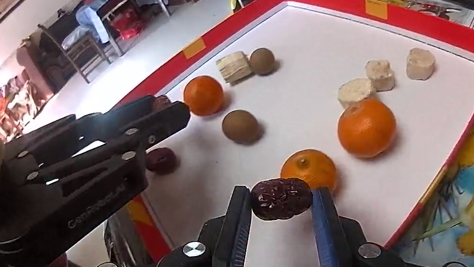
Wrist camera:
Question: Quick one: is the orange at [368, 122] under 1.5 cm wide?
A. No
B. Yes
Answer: A

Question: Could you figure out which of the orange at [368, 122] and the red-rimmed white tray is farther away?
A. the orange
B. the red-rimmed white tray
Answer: B

